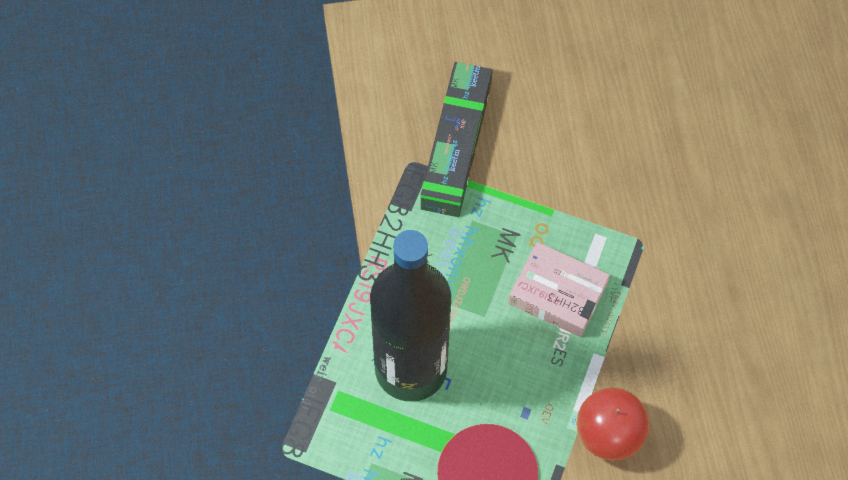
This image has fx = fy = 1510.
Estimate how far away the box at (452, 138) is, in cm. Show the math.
Actual size: about 4.5 cm
Edge pixels: (436, 134), (476, 144)
Size in pixels = sqrt((476 - 436)^2 + (144 - 134)^2) = 41 px
Distance = focal length * actual size / size in pixels = 1510 * 4.5 / 41 = 165.7 cm
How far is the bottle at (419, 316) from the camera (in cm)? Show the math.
Actual size: about 7.3 cm
Edge pixels: (371, 316), (450, 316)
Size in pixels = 450 - 371 = 79 px
Distance = focal length * actual size / size in pixels = 1510 * 7.3 / 79 = 139.5 cm
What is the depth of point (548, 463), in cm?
152.6
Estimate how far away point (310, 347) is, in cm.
226.5
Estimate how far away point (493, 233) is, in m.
1.64
